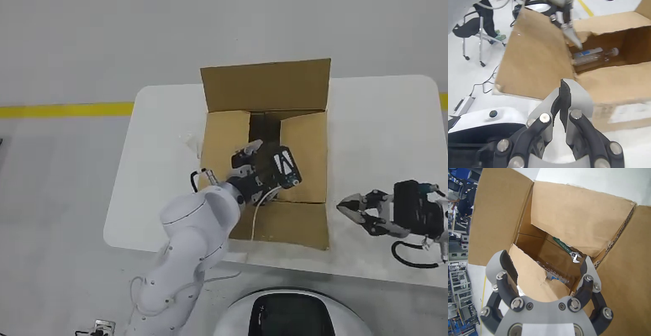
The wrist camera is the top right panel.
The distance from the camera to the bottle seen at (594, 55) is 38.6 centimeters.
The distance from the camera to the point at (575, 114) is 8.3 centimeters.
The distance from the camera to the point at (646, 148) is 22.2 centimeters.
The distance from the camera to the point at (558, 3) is 18.2 centimeters.
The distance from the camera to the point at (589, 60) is 39.5 centimeters.
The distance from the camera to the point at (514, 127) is 66.3 centimeters.
